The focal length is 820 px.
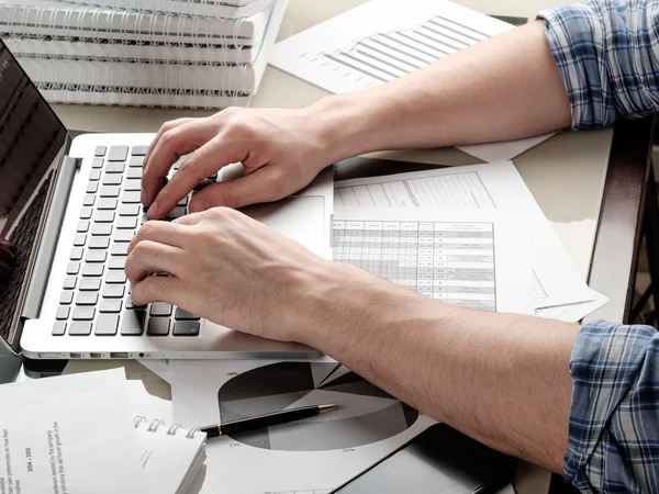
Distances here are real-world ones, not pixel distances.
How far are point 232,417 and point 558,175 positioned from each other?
0.52 m

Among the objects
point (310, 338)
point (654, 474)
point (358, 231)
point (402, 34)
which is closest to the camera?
point (654, 474)

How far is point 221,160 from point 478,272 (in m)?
0.31

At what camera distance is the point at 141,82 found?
43.4 inches

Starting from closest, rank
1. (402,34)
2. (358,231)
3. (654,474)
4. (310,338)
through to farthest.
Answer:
(654,474) → (310,338) → (358,231) → (402,34)

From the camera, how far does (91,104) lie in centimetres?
112

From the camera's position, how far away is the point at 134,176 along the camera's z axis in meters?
0.98

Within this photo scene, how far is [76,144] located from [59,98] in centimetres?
13

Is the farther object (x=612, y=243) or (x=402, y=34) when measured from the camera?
(x=402, y=34)

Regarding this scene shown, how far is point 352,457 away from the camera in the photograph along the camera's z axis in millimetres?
705

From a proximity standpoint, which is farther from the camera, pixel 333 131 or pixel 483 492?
pixel 333 131

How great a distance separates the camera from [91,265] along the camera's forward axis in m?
0.87

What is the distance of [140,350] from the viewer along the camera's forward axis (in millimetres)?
786

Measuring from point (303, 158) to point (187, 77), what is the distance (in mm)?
236

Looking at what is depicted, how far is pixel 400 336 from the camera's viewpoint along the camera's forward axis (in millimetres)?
758

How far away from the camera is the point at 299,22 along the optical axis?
125cm

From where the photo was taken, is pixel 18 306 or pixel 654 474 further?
pixel 18 306

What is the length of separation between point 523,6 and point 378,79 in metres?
0.31

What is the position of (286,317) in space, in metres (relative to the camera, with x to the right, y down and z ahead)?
(-0.04, 0.07, 0.78)

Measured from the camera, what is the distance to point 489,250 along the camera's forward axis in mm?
898

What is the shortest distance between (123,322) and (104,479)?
0.21 meters

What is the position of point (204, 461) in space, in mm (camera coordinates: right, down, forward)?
(-105, 180, 692)

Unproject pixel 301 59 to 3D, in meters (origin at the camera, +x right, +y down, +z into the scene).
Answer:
(-0.04, -0.27, 1.18)
